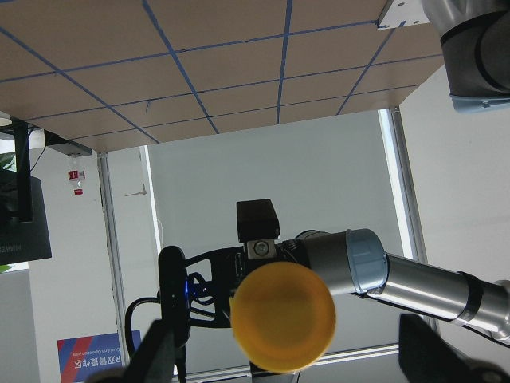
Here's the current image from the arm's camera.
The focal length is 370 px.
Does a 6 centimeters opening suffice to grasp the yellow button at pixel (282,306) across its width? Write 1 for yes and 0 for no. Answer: 1
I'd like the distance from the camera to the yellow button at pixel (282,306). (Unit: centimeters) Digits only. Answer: 14.0
